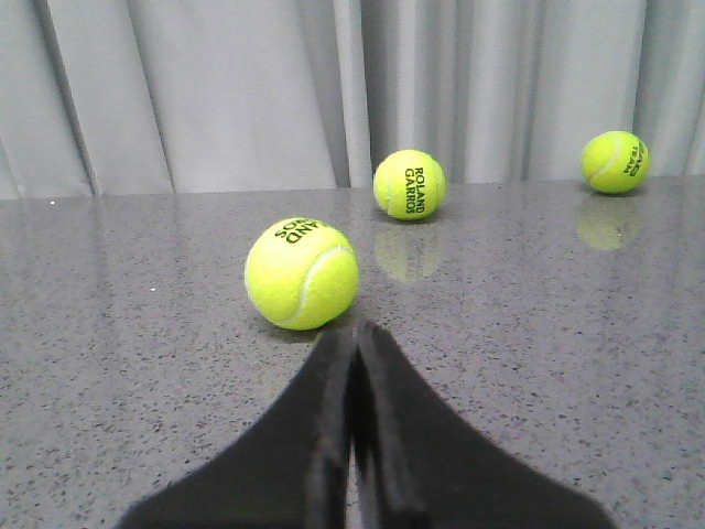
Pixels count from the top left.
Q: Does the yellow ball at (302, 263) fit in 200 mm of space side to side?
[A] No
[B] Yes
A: B
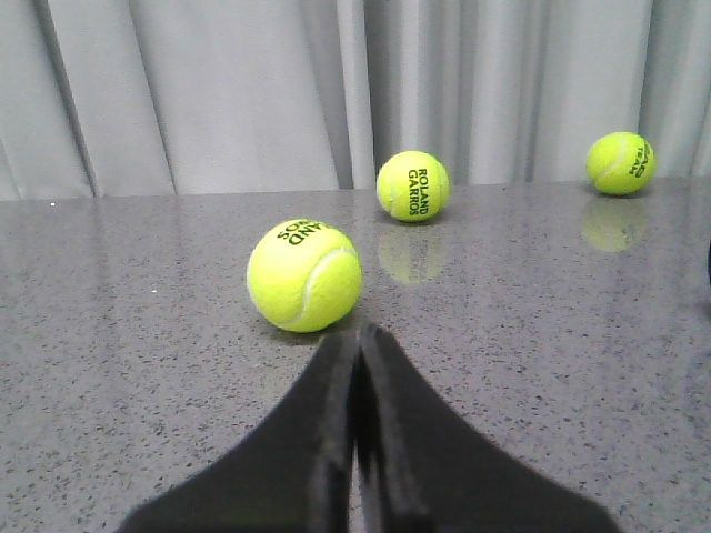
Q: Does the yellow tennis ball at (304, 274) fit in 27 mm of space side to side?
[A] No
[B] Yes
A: A
